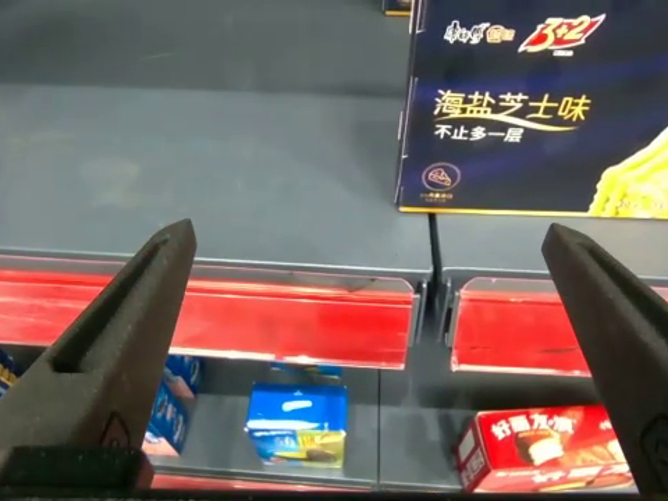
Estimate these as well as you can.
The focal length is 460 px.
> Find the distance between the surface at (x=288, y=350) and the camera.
23.1 centimeters
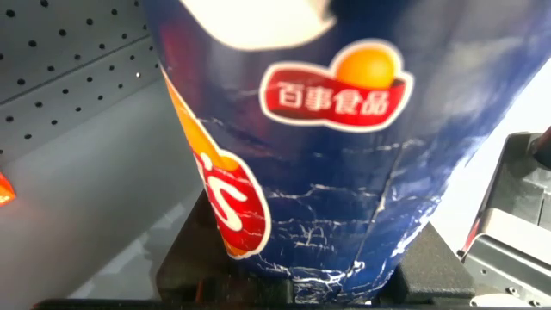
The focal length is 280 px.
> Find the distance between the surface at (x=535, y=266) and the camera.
35.9 centimeters
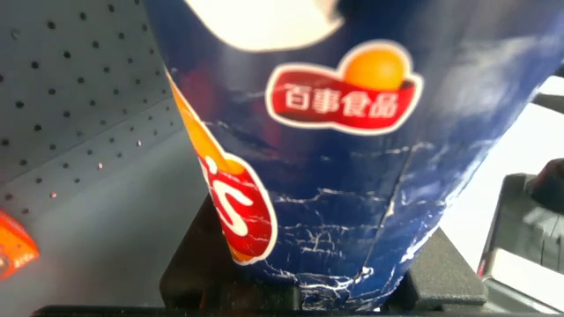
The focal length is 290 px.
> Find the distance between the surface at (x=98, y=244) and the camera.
27.4 centimeters
